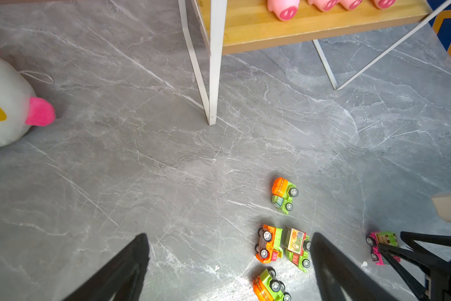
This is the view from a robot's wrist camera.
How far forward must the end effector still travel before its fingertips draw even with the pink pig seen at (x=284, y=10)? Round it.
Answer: Approx. 5 in
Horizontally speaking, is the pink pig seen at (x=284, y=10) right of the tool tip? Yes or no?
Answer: Yes
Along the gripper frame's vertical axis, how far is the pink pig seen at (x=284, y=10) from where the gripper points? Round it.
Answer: Up 5 in
